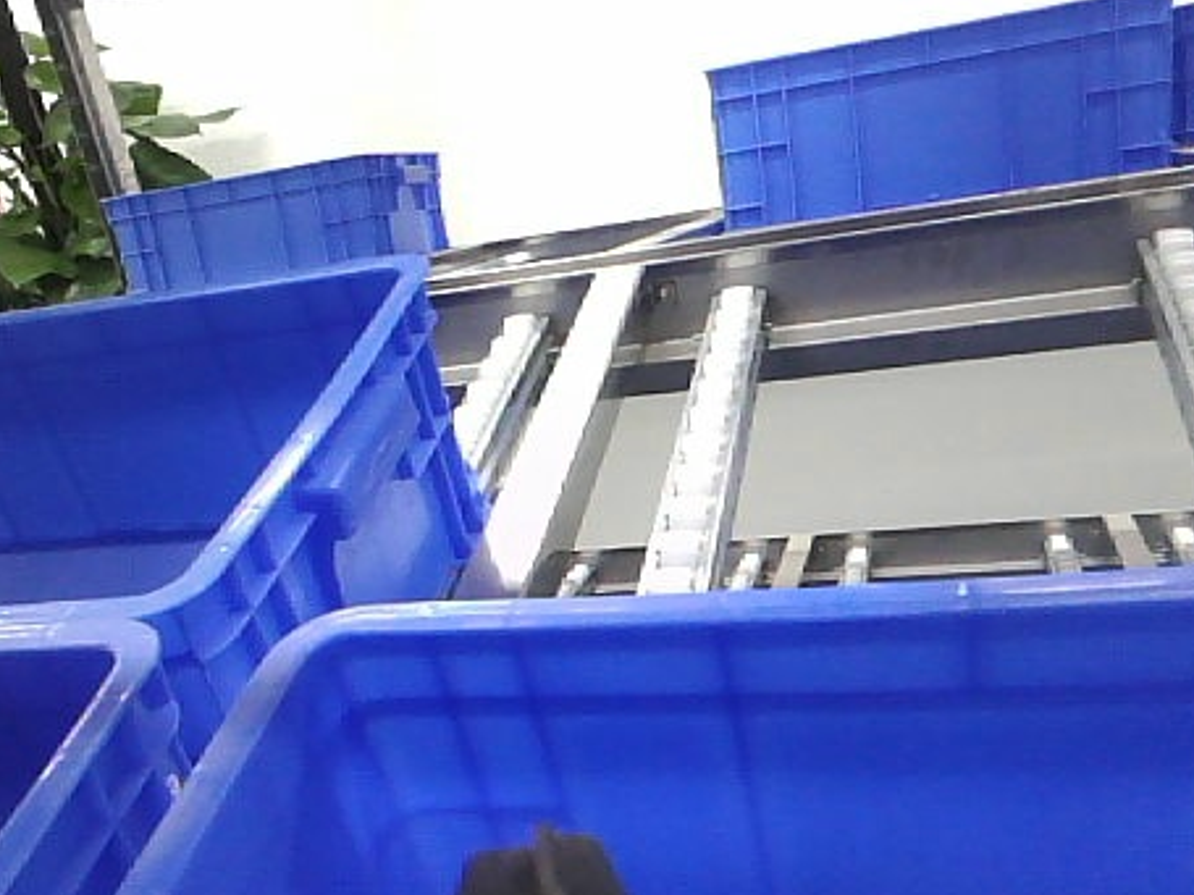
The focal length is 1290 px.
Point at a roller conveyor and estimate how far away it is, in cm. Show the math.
Location: (707, 434)
Opposite edges: (677, 435), (743, 451)
Size in the image = sqrt((743 - 677)^2 + (451 - 435)^2) = 68 px
True size ≈ 4.3 cm
Distance from the camera = focal length * true size / size in the image = 1290 * 4.3 / 68 = 81.6 cm
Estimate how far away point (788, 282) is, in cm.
101.0
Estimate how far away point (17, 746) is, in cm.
49.4
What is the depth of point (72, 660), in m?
0.457
